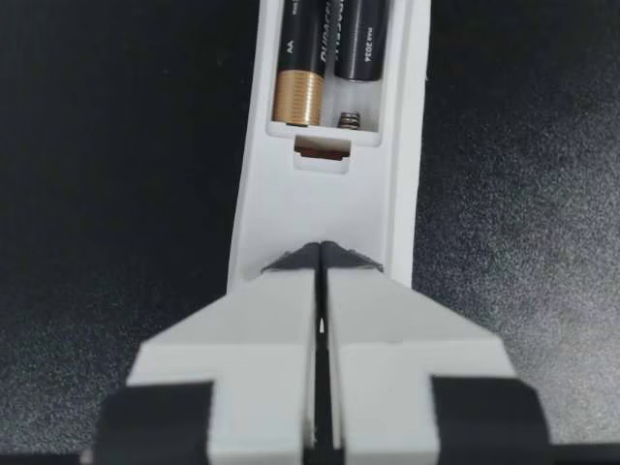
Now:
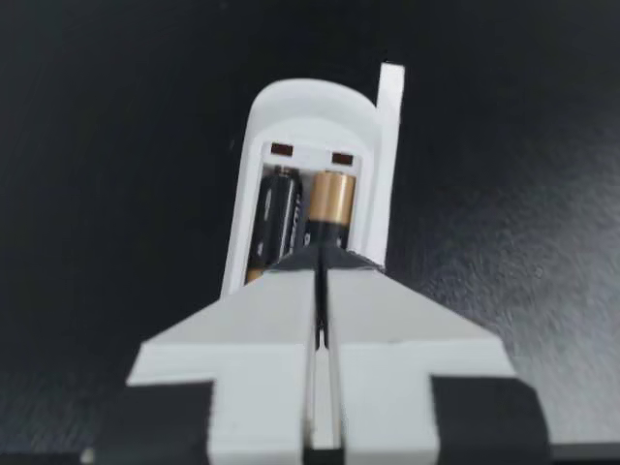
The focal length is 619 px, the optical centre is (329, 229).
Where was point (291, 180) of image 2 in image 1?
out of view
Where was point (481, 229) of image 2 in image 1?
[537, 29]
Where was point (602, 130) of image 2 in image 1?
out of view
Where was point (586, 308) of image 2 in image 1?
out of view
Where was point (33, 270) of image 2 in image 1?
[45, 91]
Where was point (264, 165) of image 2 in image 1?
out of view
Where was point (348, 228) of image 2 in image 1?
[388, 17]
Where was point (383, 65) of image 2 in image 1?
out of view
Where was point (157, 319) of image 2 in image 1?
[182, 138]
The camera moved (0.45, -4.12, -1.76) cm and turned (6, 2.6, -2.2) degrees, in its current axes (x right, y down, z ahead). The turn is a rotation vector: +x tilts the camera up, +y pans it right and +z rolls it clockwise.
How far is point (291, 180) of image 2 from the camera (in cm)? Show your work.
Same point in image 1: out of view, so can't triangulate
Depth ≈ 20.7 cm
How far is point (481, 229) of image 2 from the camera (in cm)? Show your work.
Same point in image 1: (537, 29)
Lens distortion: small
Without the rotation = (537, 29) rotated by (-6, -2.6, 2.2) degrees = (507, 108)
Disparity in y = 108 - 229 = -121 px
Pixels from centre = 108 - 229 = -121 px
Depth = (focal length · move down - pixels from centre · move ahead) / disparity = (619 · (-4.12) - (-121) · (-1.76)) / (-121) = (-2550.28 - 212.96) / (-121) = -2763.24 / (-121) = 22.8 cm
